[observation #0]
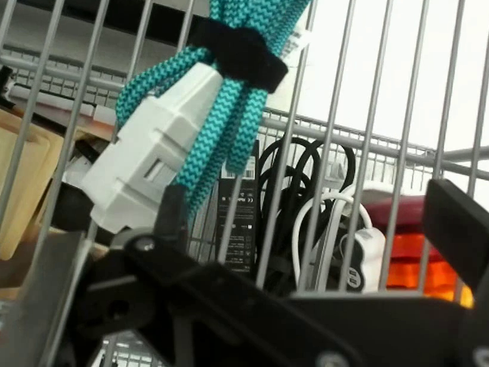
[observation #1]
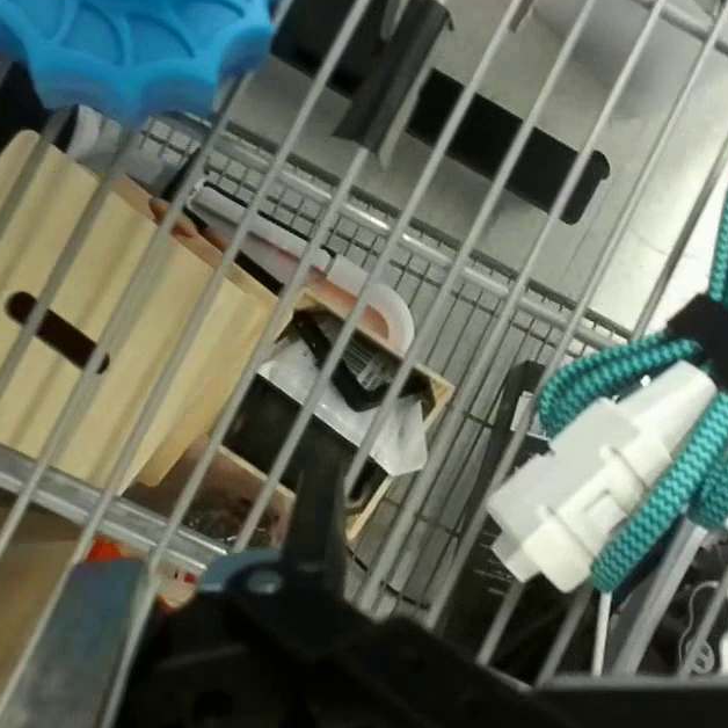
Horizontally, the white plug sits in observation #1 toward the right.
